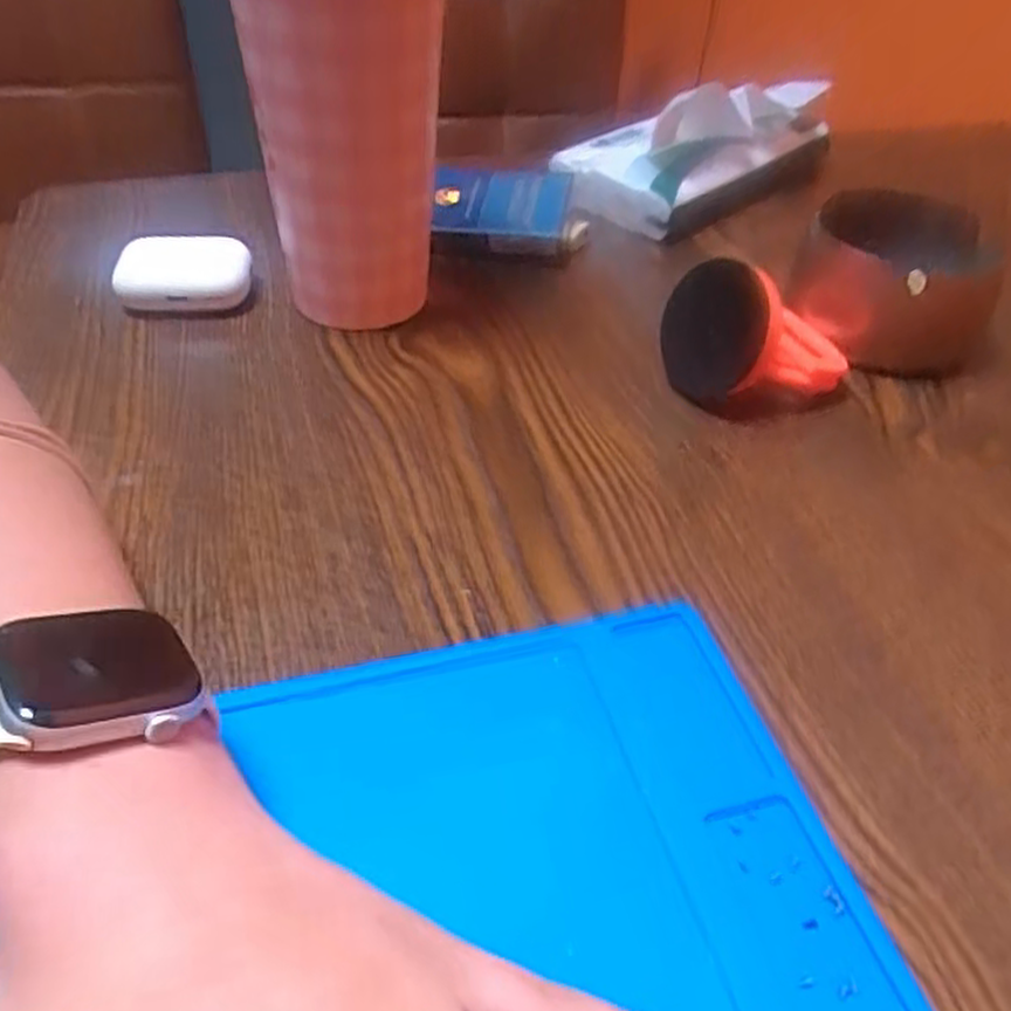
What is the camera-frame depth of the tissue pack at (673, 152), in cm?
50.4
